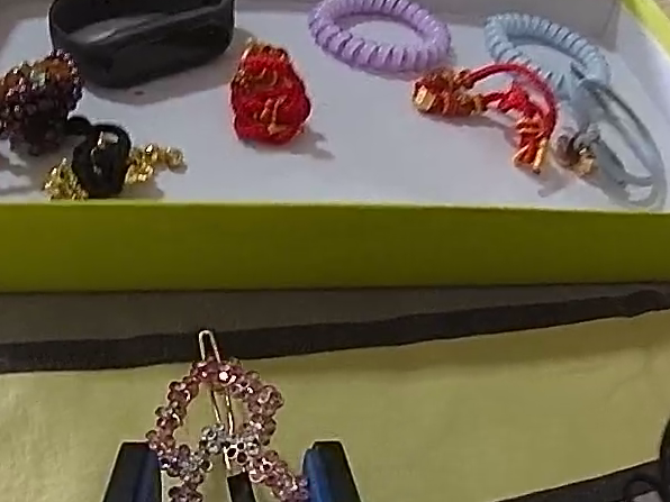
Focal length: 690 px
Q1. If a horizontal line swept up the image from its bottom edge, which would it touch first, the red knotted ornament at <271, 92> or the pink rhinestone hair clip at <225, 475>? Format: JSON
A1. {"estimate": "the pink rhinestone hair clip"}

Q2. For a person facing the camera, which one is on their left, the red knotted ornament at <271, 92> or the black wristband at <142, 27>? Format: JSON
A2. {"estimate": "the red knotted ornament"}

Q3. If both were the same real size, which would look smaller in the photo: the red knotted ornament at <271, 92> or the pink rhinestone hair clip at <225, 475>? Format: JSON
A3. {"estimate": "the red knotted ornament"}

Q4. True or false: from the camera, it is false that the brown beaded clip at <19, 107> is left of the black wristband at <142, 27>? Format: JSON
A4. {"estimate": "false"}

Q5. If you cropped inward from the right edge of this photo, which would be cut off first, the brown beaded clip at <19, 107> or the red knotted ornament at <271, 92>? Format: JSON
A5. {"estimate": "the red knotted ornament"}

